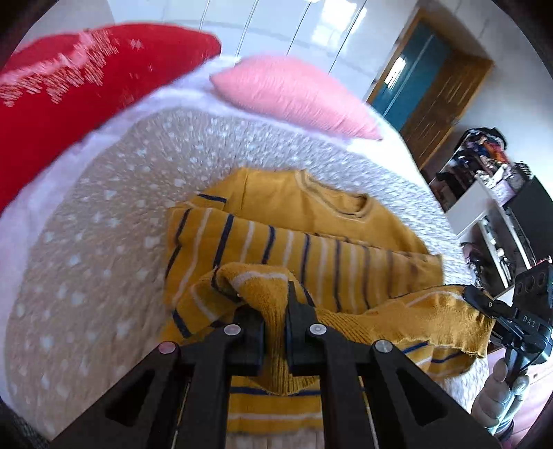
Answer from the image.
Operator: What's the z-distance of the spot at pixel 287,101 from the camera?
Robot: About 36.1 cm from the camera.
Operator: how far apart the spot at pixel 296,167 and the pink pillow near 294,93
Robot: About 16.6 cm apart.
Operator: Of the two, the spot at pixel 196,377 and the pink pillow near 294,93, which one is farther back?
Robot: That would be the pink pillow near 294,93.
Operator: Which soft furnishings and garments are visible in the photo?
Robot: A pink pillow, a red pillow, a mustard garment and bedding
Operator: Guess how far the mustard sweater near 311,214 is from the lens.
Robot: 27.0 cm.
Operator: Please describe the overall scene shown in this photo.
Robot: A mustard-coloured garment lies on a speckled grey surface on what appears to be a bed, with pillows behind it. Black robotic equipment extends into the view from the bottom and the right, and the right-hand arm's gripper is near one sleeve. A wooden-framed opening and a cluttered white surface are visible in the background.
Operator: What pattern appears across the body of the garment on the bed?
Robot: Dark blue and pale stripes
